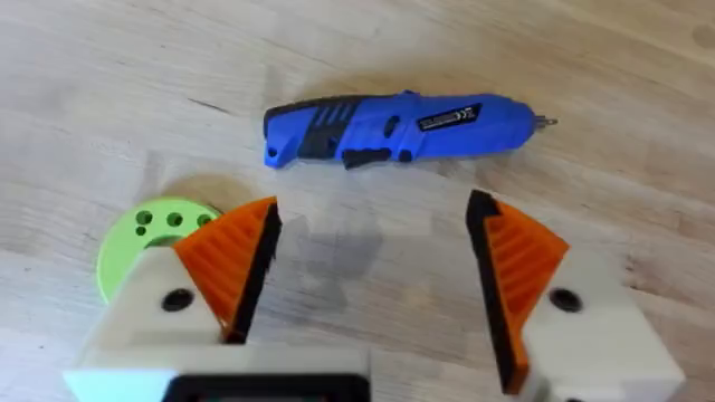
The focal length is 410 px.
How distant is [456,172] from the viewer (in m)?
0.338

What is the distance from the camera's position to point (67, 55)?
1.037ft

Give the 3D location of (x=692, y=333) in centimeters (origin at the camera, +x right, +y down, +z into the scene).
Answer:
(27.2, 11.4, 33.6)

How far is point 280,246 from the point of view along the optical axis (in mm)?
308

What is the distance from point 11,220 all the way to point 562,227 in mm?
418

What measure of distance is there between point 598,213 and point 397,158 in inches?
7.29

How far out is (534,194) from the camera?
343 millimetres

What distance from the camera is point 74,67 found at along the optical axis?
12.40 inches

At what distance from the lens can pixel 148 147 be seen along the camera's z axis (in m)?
0.310

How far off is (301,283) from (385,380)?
9.4cm

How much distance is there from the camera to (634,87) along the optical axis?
378 mm

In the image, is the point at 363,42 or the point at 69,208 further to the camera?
the point at 363,42

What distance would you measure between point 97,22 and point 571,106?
40.4cm

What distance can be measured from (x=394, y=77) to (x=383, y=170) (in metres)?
0.083

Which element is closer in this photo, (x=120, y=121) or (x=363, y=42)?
(x=120, y=121)

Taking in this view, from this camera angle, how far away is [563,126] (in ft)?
1.183

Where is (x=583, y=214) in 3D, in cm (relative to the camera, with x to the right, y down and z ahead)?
(18.7, 1.6, 34.5)

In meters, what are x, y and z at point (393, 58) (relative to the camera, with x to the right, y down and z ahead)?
(0.027, -0.118, 0.352)

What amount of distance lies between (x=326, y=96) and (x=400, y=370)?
22.1 centimetres

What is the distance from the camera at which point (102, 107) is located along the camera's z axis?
31.2 centimetres

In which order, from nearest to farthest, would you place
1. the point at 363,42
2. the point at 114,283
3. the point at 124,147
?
the point at 114,283 < the point at 124,147 < the point at 363,42

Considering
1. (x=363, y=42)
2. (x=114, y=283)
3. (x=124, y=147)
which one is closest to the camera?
(x=114, y=283)

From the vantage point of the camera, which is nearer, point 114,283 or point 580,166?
point 114,283
